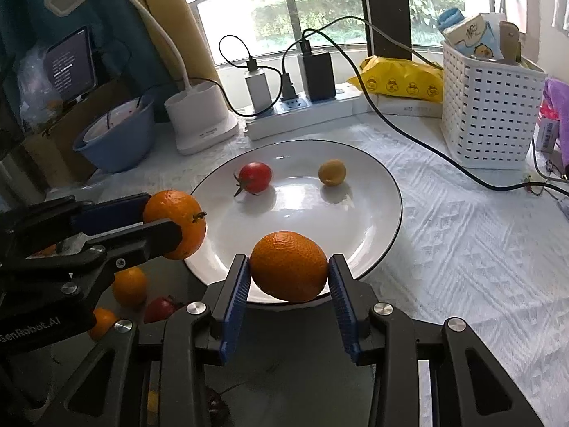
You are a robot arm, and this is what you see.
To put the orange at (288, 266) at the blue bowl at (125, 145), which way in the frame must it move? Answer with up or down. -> Up.
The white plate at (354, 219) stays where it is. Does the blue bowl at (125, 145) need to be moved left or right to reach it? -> Right.
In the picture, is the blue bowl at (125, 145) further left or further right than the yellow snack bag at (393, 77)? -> Left.
